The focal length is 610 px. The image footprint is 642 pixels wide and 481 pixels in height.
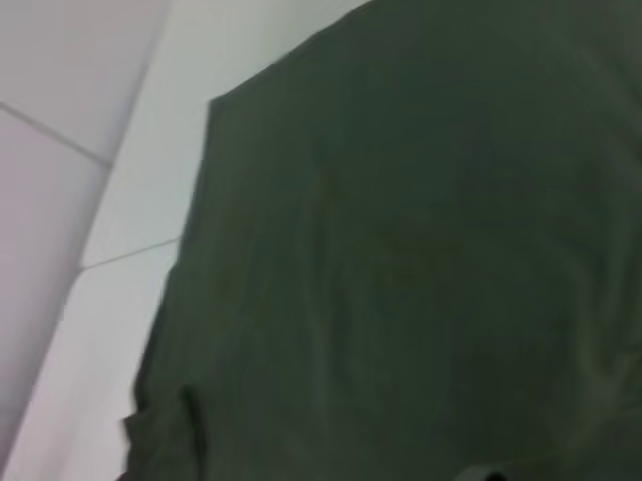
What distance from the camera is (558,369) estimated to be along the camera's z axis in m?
0.330

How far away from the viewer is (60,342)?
820 millimetres

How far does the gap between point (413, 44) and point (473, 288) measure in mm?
257

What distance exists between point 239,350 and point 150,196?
0.354 m

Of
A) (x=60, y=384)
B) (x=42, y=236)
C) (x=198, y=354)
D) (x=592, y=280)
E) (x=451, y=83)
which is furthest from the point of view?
(x=42, y=236)

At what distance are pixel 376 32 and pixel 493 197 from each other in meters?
0.261

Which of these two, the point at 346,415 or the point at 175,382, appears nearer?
the point at 346,415

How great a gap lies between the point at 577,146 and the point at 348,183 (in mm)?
198

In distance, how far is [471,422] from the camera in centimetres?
35.2

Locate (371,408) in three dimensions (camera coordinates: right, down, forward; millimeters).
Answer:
(29, 111, 405)

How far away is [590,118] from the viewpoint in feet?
1.252

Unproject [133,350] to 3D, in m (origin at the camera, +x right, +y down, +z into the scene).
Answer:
(-0.212, 0.119, 0.669)

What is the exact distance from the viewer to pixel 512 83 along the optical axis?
1.447 ft

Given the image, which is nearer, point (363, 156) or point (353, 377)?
point (353, 377)

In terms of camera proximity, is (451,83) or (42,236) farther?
(42,236)

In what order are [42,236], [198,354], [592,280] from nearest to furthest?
[592,280], [198,354], [42,236]

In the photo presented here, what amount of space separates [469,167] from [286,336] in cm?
19.7

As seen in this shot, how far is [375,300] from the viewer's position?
444 mm

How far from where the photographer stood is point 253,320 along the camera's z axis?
53.6 cm

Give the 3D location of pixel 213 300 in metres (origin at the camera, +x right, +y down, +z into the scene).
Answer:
(-0.111, 0.057, 0.593)

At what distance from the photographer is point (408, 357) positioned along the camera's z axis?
0.402 meters

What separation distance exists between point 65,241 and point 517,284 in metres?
0.747

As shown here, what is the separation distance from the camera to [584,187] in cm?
36.5
